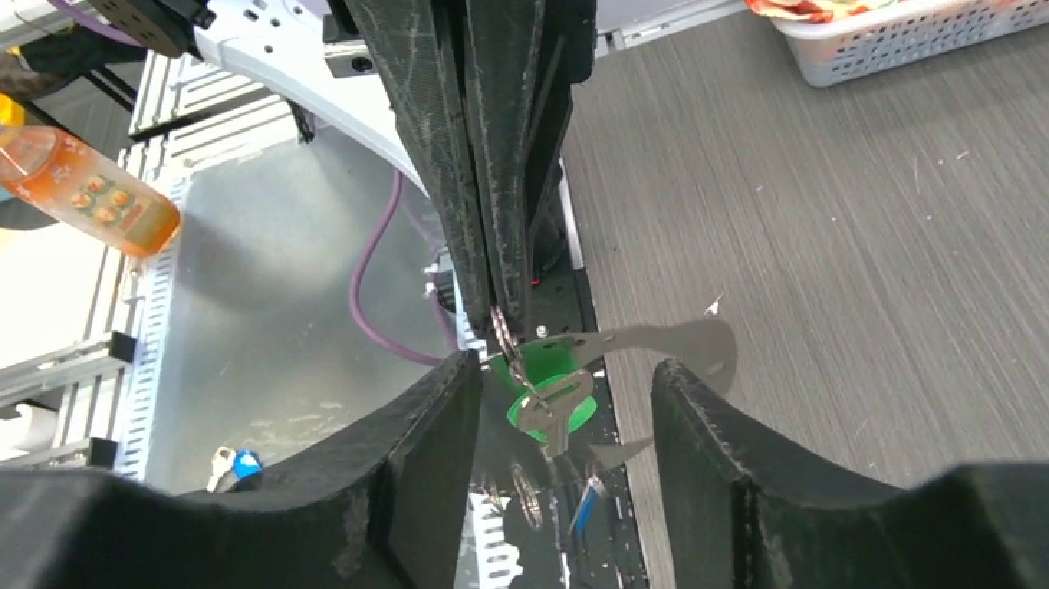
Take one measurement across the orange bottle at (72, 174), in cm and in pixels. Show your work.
True size ≈ 7.8 cm
Edges: (50, 215), (89, 146)
Size in the image = √((89 − 50)² + (215 − 146)²) = 79 px
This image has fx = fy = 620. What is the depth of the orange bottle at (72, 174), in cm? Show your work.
Depth = focal length × true size ÷ size in the image = 620 × 7.8 ÷ 79 = 61.2 cm
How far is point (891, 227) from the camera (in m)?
0.511
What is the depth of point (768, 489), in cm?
6.9
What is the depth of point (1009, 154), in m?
0.511
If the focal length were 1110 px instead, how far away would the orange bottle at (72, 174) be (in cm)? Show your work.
Depth = focal length × true size ÷ size in the image = 1110 × 7.8 ÷ 79 = 109.6 cm
